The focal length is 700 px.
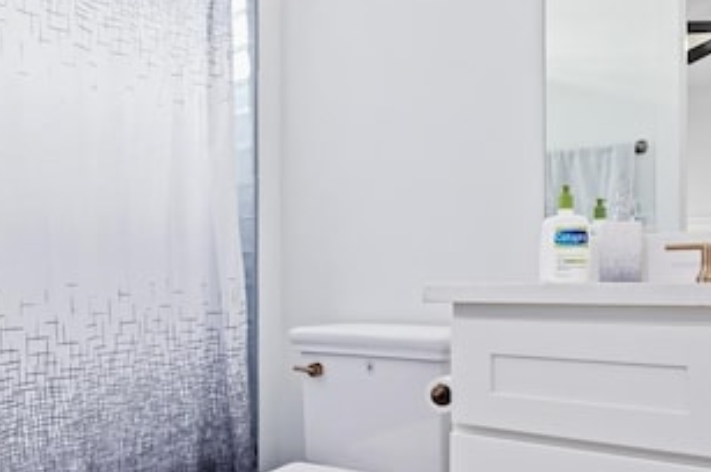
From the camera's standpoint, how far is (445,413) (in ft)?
4.85

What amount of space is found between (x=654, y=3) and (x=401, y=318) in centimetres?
93

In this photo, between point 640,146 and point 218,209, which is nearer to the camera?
point 640,146

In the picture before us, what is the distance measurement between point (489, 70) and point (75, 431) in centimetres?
129

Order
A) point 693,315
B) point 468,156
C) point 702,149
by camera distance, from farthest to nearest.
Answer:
point 468,156, point 702,149, point 693,315

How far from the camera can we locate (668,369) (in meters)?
0.96

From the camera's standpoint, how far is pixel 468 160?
1.74m

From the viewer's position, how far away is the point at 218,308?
188cm

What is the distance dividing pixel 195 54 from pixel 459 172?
0.76 m

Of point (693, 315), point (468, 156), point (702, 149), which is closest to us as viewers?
point (693, 315)

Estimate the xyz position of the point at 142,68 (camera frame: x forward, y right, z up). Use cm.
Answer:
(172, -53, 41)

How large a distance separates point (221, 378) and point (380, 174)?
700mm

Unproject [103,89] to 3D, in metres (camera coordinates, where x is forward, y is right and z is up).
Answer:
(1.63, -0.59, 0.34)

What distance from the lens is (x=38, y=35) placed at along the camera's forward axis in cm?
152

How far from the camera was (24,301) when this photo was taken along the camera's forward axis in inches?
57.7

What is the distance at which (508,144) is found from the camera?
5.53 feet

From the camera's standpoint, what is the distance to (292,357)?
2068 mm

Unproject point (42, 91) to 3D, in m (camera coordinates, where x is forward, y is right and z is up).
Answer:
(1.52, -0.68, 0.31)

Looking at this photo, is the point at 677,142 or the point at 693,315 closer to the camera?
the point at 693,315

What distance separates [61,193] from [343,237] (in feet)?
2.46

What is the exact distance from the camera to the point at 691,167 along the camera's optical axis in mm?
1462

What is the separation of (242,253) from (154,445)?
574 millimetres
